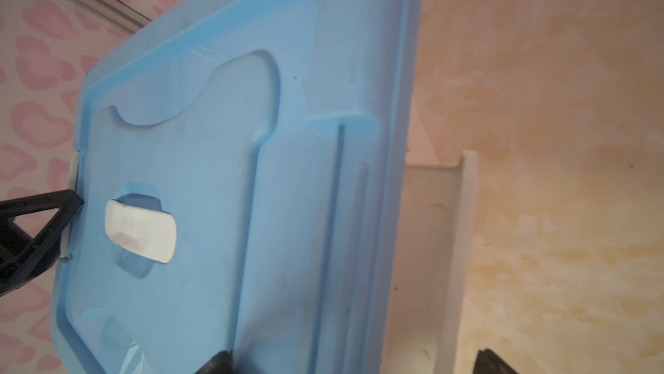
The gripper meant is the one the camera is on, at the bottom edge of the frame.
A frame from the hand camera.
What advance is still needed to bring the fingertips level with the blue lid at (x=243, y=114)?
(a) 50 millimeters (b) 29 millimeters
(a)

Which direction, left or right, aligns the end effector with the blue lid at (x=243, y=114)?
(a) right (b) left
(b)

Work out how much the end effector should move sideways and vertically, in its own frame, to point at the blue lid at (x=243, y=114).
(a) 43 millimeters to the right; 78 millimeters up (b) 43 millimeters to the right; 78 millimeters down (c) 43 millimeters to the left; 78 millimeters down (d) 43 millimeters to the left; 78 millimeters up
(d)

